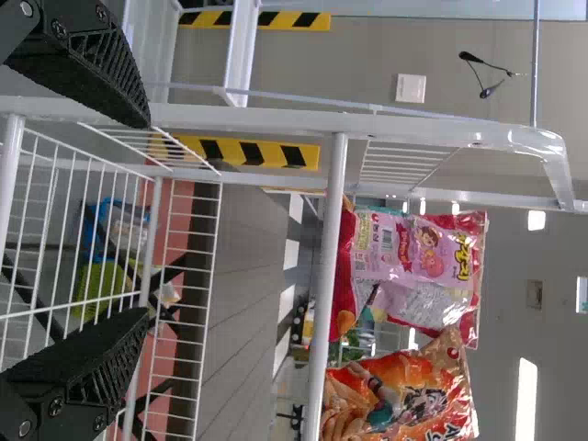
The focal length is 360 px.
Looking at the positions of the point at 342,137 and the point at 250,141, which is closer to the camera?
the point at 342,137

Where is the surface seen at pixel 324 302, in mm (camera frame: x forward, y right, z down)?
(281, 24, 67)

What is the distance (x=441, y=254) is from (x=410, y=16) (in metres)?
1.515

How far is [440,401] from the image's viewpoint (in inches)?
16.41

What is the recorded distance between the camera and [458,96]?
5.032ft

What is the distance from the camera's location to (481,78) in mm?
1516

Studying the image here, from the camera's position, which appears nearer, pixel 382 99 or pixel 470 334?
pixel 470 334

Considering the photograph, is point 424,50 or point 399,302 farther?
point 424,50

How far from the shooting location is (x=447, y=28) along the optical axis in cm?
157.5

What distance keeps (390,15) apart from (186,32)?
0.970 metres

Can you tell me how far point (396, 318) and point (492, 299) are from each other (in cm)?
372.0

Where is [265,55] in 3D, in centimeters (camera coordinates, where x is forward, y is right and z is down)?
(171.2, -13.0, -76.9)

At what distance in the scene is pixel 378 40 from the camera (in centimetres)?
162.2

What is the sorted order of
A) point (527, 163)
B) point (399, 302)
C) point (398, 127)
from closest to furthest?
1. point (398, 127)
2. point (399, 302)
3. point (527, 163)

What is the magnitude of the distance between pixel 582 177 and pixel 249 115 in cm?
167.0

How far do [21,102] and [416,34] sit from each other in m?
1.673

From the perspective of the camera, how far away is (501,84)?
1.491m

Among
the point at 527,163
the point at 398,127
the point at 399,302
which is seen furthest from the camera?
the point at 527,163

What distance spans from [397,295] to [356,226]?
4.05 inches

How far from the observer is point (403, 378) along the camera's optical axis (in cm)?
42.1

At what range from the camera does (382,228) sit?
47.5 cm

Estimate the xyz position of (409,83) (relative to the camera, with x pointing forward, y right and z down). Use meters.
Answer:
(1.565, 0.505, -0.584)

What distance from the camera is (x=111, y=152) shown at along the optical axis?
1457 mm
